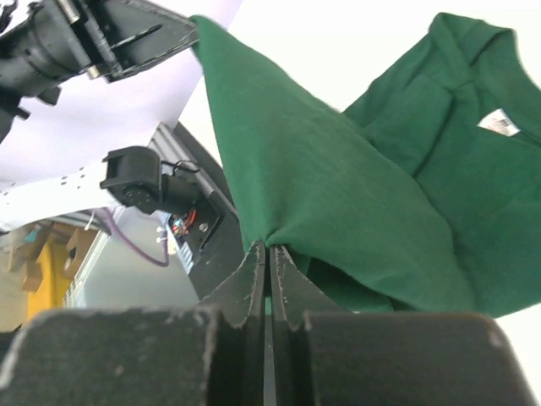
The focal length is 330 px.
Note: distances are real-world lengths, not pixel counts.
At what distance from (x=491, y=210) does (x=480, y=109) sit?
8.8cm

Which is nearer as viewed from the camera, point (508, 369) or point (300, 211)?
point (508, 369)

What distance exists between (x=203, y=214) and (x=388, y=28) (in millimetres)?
363

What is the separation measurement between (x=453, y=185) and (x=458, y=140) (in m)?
0.040

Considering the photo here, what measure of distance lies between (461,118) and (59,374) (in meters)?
0.333

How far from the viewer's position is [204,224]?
1.702 ft

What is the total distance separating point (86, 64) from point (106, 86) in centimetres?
49.4

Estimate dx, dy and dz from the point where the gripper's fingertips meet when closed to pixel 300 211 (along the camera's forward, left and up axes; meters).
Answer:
(0.001, -0.015, 0.016)

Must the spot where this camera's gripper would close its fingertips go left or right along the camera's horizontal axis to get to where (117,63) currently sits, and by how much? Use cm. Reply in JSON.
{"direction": "left", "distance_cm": 13.1}

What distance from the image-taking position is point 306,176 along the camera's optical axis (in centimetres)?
16.8

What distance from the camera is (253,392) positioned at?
67 millimetres

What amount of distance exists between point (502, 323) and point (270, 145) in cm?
21.9

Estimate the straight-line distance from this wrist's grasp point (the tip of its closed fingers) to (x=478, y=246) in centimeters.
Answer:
20.1

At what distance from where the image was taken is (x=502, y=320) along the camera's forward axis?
0.793 ft

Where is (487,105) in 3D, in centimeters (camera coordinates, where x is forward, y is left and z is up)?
(27.8, -18.4, 8.8)

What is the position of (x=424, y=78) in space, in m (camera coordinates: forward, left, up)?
(0.320, -0.150, 0.127)

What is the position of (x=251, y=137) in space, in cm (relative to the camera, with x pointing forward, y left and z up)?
(17.1, 1.0, 3.7)

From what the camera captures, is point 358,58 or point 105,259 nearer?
point 358,58

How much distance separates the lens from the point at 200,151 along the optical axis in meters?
0.629

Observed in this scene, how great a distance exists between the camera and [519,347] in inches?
9.13

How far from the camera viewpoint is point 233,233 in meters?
0.470

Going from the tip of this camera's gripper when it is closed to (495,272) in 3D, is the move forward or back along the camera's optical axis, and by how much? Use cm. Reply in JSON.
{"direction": "forward", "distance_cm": 9.9}

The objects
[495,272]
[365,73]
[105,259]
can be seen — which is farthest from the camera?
[105,259]

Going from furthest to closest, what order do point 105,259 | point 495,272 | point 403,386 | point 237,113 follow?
point 105,259 → point 495,272 → point 237,113 → point 403,386

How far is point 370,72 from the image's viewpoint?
1.282ft

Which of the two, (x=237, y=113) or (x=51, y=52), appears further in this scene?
(x=51, y=52)

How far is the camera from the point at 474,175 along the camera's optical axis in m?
0.273
